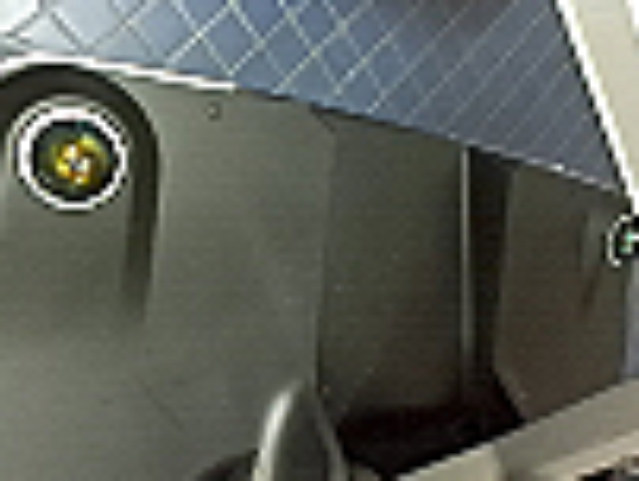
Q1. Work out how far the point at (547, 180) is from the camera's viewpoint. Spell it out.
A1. Fifty-two centimetres

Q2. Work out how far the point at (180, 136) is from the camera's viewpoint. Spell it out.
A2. Thirty-three centimetres

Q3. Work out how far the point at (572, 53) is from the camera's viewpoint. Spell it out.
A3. Ninety-three centimetres

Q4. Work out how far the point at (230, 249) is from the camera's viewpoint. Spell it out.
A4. Thirty-five centimetres

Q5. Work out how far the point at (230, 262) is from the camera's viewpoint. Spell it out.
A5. Thirty-five centimetres

